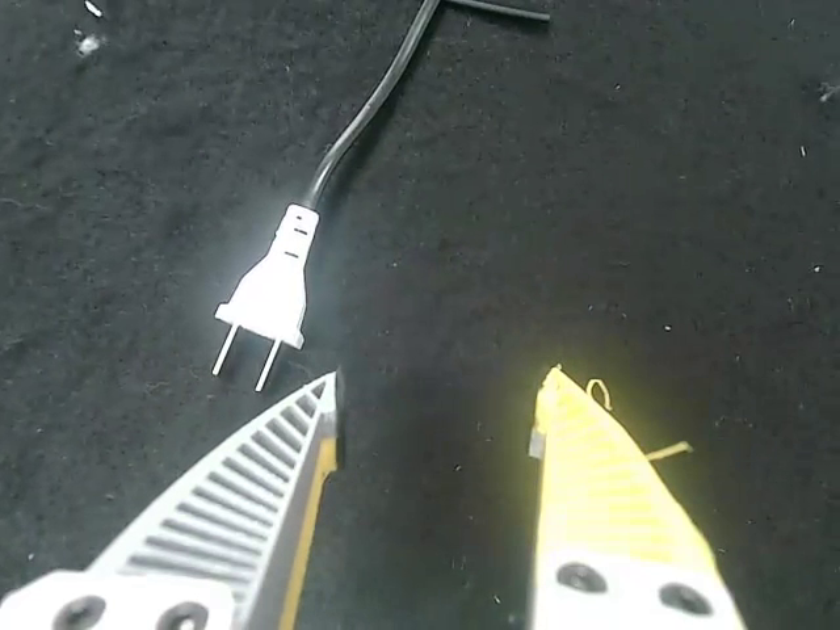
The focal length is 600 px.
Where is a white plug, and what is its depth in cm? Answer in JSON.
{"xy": [267, 305], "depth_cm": 16.1}
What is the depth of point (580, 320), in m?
0.187
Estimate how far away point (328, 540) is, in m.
0.162
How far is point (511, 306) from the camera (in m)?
0.185
